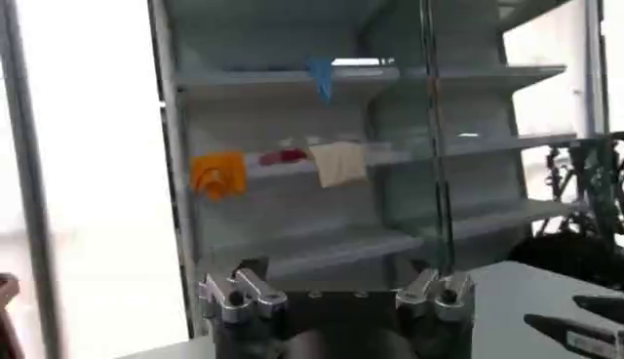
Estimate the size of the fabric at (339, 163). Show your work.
Actual size: about 15.5 cm
Edges: (335, 142), (343, 183)
Size in the image = sqrt((343 - 335)^2 + (183 - 142)^2) = 42 px
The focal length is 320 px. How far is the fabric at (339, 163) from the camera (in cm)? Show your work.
Depth = focal length * actual size / size in the image = 320 * 15.5 / 42 = 118.1 cm
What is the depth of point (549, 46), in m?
2.017
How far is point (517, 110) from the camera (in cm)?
197.0
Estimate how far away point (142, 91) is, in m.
1.554
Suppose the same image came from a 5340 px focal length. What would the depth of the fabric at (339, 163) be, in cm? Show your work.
Depth = focal length * actual size / size in the image = 5340 * 15.5 / 42 = 1970.7 cm
